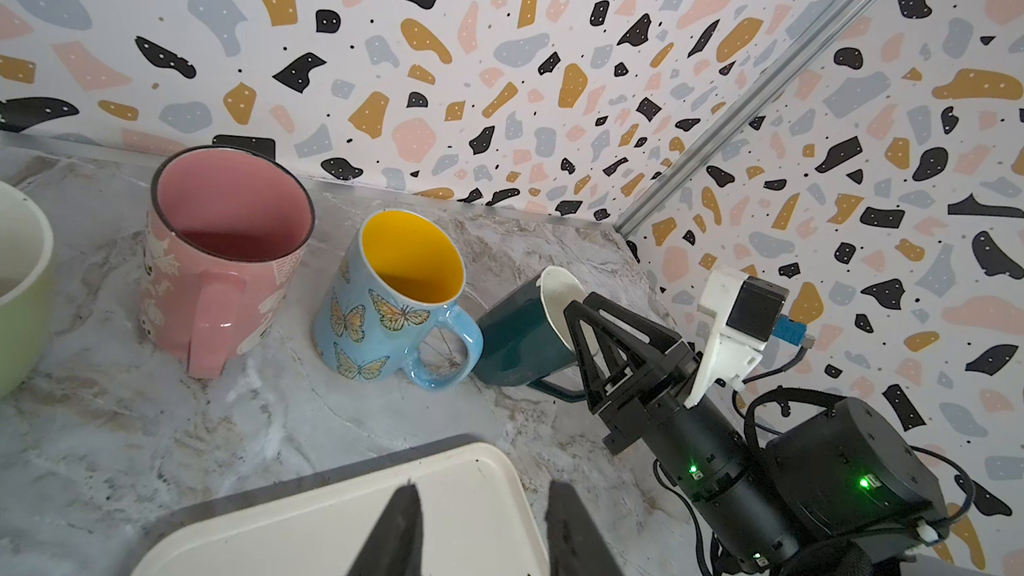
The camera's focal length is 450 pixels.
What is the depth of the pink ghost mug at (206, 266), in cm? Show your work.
True span: about 13.5 cm
Edge pixels: (171, 354), (253, 153)
Span in the image = sqrt((253 - 171)^2 + (354 - 153)^2) = 217 px
Distance = focal length * true span / span in the image = 450 * 13.5 / 217 = 28.0 cm
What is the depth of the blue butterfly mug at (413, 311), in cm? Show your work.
True span: about 11.6 cm
Edge pixels: (336, 274), (482, 344)
Span in the image = sqrt((482 - 336)^2 + (344 - 274)^2) = 162 px
Distance = focal length * true span / span in the image = 450 * 11.6 / 162 = 32.2 cm
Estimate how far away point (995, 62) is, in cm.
54.1
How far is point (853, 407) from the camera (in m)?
0.263
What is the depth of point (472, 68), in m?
0.484
